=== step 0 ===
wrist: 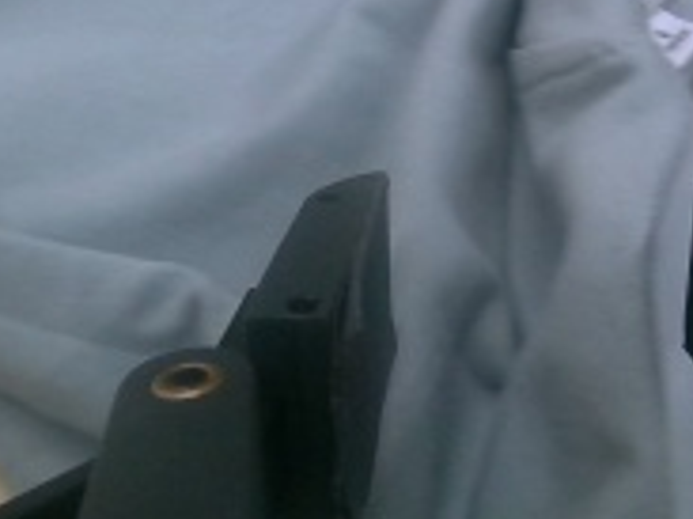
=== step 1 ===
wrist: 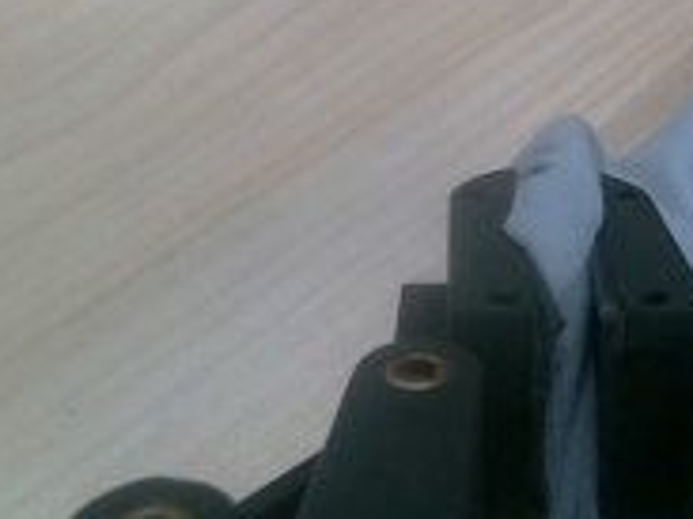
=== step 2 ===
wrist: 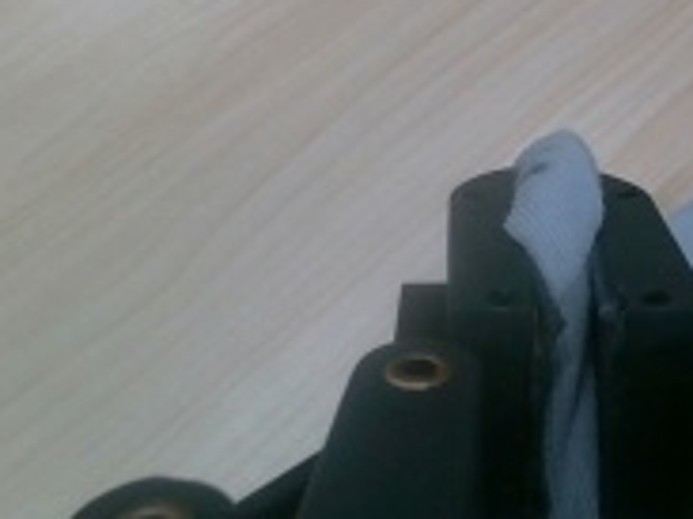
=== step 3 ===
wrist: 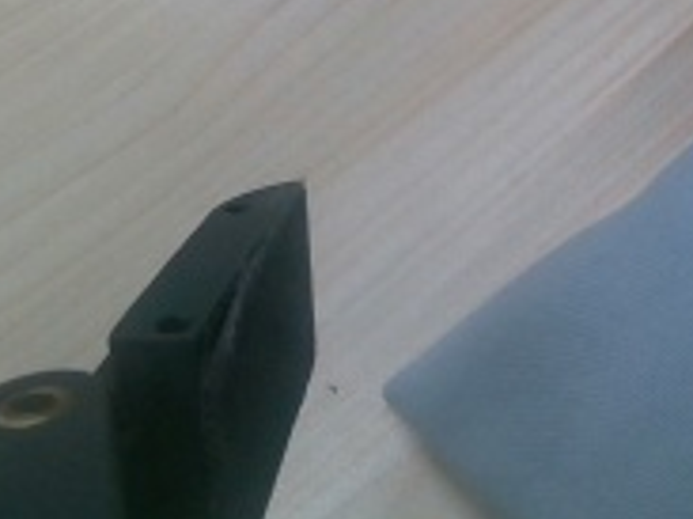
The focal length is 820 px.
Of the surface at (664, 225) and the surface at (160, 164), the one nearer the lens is the surface at (664, 225).
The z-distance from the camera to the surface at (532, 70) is 19 cm.
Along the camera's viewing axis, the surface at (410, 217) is 18 cm out.
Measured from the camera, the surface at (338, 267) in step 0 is 8 cm away.
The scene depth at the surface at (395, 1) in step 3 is 20 cm.
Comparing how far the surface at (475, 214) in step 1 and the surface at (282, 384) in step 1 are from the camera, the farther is the surface at (282, 384) in step 1.
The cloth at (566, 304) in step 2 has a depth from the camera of 9 cm.
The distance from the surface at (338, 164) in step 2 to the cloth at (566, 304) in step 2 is 20 cm.
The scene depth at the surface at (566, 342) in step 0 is 12 cm.
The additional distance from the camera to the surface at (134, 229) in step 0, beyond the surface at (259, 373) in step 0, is 8 cm.
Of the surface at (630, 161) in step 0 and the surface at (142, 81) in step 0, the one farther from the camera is the surface at (142, 81) in step 0.
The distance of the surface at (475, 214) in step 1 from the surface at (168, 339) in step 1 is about 9 cm.
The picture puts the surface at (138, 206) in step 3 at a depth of 20 cm.
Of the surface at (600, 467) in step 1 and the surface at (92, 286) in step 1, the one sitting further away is the surface at (92, 286) in step 1.
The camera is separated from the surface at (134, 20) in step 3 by 21 cm.
